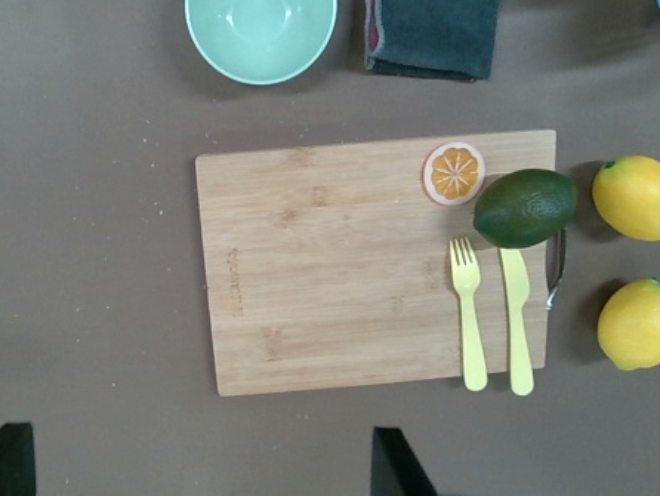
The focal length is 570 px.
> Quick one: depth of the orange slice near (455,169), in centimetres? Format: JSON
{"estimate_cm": 52.1}
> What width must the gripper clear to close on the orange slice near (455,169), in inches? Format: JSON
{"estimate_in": 2.2}
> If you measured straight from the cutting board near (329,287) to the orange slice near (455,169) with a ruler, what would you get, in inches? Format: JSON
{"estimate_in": 6.3}
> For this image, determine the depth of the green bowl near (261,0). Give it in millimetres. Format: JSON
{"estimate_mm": 488}
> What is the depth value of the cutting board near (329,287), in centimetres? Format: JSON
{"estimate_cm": 54.9}
